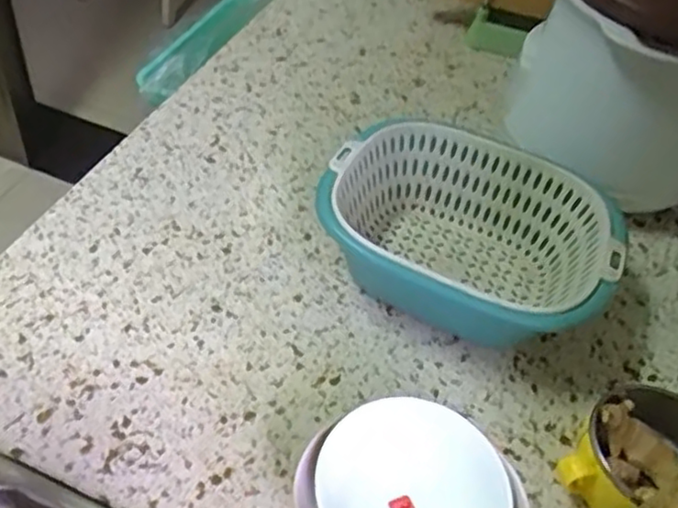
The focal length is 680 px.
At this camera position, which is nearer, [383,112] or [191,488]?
[191,488]

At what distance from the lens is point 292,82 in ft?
2.583

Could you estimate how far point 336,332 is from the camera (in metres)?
0.552

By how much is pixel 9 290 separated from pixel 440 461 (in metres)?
0.360

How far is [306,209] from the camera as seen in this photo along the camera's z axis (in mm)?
641

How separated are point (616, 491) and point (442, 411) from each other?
124mm

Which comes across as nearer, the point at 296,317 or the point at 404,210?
the point at 296,317

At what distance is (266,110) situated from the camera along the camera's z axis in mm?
740

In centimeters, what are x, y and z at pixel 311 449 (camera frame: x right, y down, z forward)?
(-1.7, 11.8, 41.0)

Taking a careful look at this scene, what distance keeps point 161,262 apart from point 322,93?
0.310 m

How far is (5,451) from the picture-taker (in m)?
0.447

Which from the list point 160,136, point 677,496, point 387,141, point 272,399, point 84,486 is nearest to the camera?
point 677,496

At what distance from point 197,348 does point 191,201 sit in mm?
167

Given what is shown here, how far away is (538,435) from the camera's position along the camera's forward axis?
19.92 inches

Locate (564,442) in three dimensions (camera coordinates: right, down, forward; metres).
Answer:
(0.165, 0.138, 0.507)

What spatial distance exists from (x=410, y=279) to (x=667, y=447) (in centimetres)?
21.5

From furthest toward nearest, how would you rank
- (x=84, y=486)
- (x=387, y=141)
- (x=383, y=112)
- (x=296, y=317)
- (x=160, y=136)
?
(x=383, y=112) > (x=160, y=136) > (x=387, y=141) > (x=296, y=317) > (x=84, y=486)

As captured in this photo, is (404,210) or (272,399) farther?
(404,210)

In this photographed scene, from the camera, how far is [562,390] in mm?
537

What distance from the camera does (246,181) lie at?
664 millimetres

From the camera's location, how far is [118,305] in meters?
0.541

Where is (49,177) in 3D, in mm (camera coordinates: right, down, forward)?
(-728, -193, 1678)

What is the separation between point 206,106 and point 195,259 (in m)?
0.224
